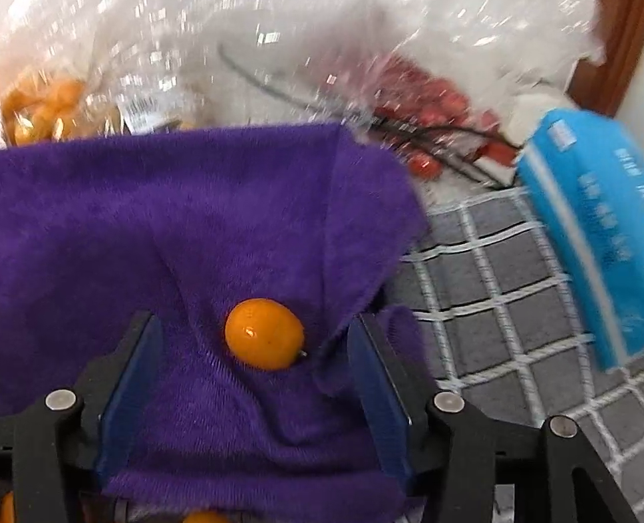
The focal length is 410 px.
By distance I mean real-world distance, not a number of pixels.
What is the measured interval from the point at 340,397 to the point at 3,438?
0.135 m

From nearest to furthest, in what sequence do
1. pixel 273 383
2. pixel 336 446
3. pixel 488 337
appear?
pixel 336 446 < pixel 273 383 < pixel 488 337

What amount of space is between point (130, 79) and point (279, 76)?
3.98 inches

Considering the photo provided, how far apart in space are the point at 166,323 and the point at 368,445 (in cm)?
11.9

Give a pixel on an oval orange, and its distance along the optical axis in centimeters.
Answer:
(265,335), 17.9 centimeters

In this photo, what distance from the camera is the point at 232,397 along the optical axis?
0.608 feet

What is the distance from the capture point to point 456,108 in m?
0.280

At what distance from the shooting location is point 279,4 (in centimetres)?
19.3

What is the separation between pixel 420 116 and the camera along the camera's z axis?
276 millimetres

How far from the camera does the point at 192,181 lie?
251 mm

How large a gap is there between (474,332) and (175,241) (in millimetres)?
178

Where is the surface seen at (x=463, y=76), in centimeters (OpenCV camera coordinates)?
(12.2, -14.6, 30.0)

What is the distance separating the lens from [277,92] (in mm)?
253

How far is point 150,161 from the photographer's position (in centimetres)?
24.3

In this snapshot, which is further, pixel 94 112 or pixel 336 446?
pixel 94 112

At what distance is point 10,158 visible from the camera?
0.225m

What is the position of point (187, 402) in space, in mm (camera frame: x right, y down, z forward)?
(-62, 69, 182)

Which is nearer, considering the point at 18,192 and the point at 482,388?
the point at 482,388

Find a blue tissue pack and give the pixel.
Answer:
[613, 231]
